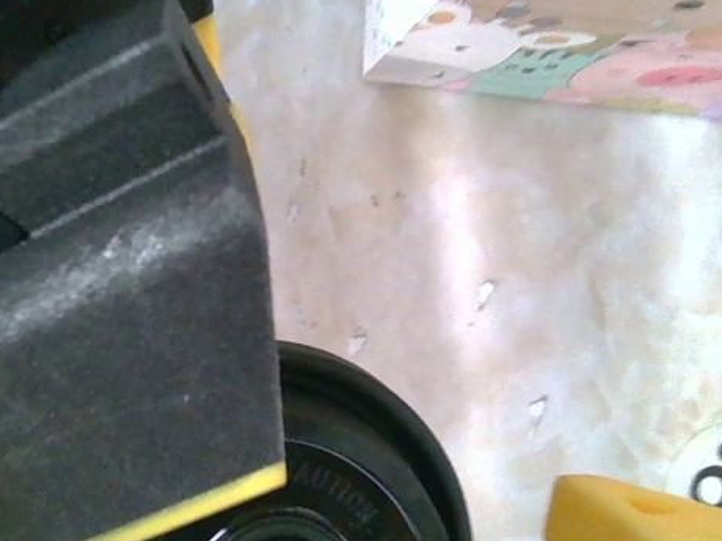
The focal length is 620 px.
1. Were the wrist camera rolled upside down about its lens axis, would the black block at pixel column 82, row 284 show up to the left or right of the black lid at pixel column 342, row 535?
right
2. Splitting the image with a vertical line between the black lid at pixel column 342, row 535 and the black block at pixel column 82, row 284, is the black block at pixel column 82, row 284 in the left or right part?
left
3. Would a stick that only spans the distance from the camera to the black block at pixel column 82, row 284 be long enough to touch the black lid at pixel column 342, row 535 from the camera?
no
4. Suppose a leash fixed at the camera lets a toy go as far as the black lid at pixel column 342, row 535 at most. Could the toy get to the black block at pixel column 82, row 284?
yes
